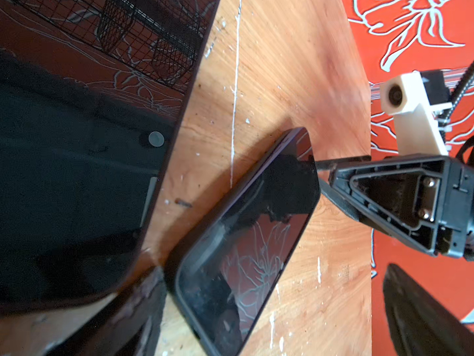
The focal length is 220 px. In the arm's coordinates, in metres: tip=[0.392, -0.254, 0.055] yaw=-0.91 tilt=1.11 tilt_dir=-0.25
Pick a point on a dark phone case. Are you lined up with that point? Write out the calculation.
Dark phone case: pixel (212, 218)
Where the gripper would land if it went straight down: (213, 263)
Error right in the picture ≈ 0.002 m
Error up in the picture ≈ 0.020 m
Picture right, in the arm's axes = (cos(yaw), sin(yaw)) = (cos(-0.91), sin(-0.91)) = (0.614, -0.790)
Picture up, in the arm's axes = (-sin(yaw), cos(yaw)) = (0.790, 0.614)
Move = error right · picture right + error up · picture up = 0.002 · (0.614, -0.790) + 0.020 · (0.790, 0.614) = (0.017, 0.011) m
Goal = tip + move = (0.392, -0.254) + (0.017, 0.011) = (0.409, -0.243) m
Length of the move = √(0.017² + 0.011²) = 0.02025 m
Lined up (within 0.02 m)? 0.02025 ≥ 0.02, so no
